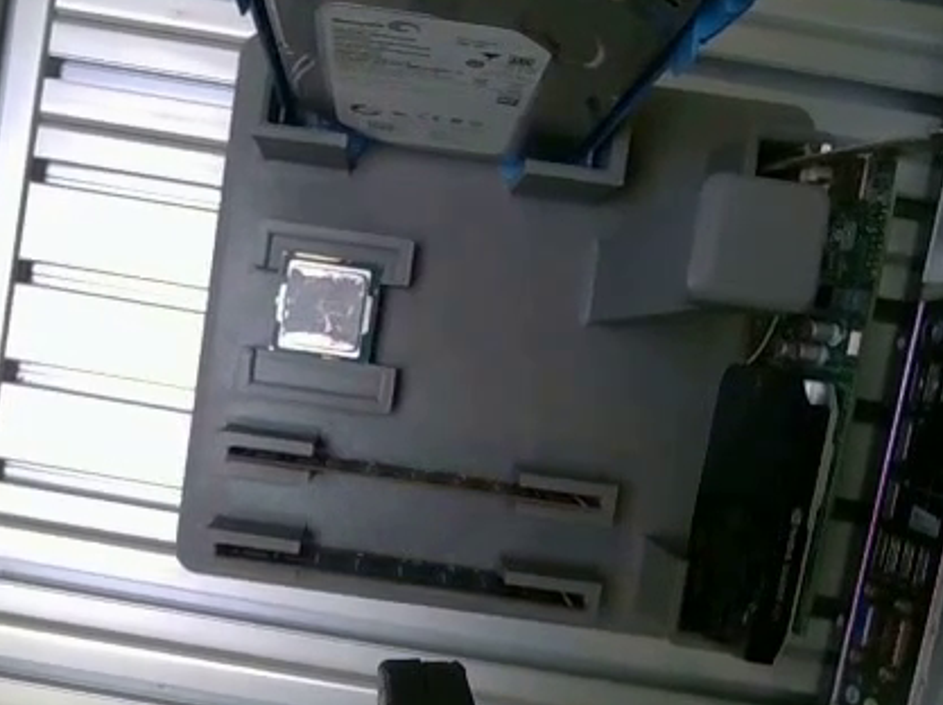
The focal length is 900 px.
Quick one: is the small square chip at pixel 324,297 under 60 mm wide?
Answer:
Yep.
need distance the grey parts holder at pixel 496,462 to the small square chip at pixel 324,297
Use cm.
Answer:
9.0 cm.
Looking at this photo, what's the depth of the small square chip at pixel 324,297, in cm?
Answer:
32.5 cm.
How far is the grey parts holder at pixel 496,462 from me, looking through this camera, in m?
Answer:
0.340 m.
